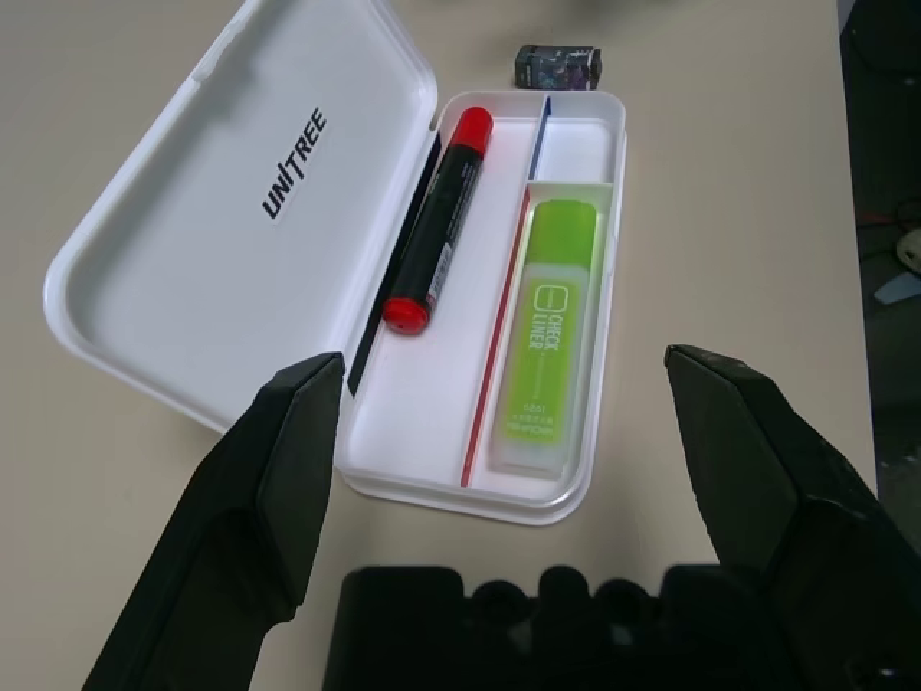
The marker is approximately 1.8 cm in width.
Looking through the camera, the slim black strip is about 22.7 cm away.
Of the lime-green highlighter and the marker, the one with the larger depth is the marker.
